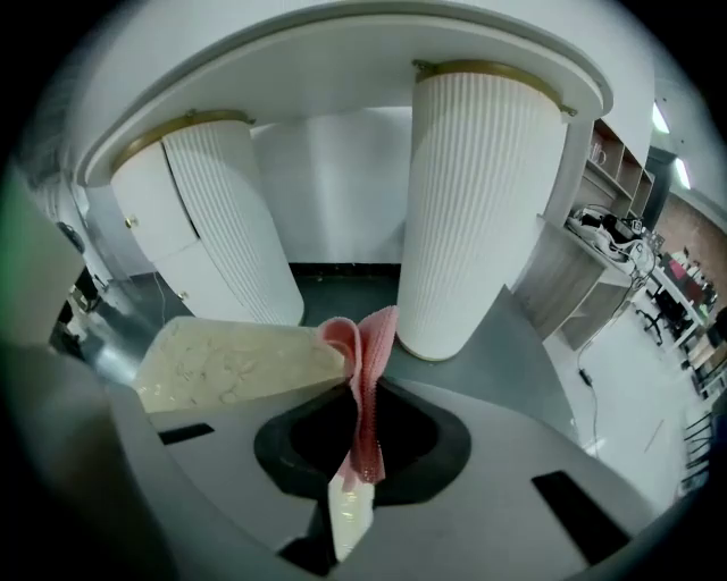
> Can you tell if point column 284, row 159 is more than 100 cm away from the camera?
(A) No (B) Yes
(A)
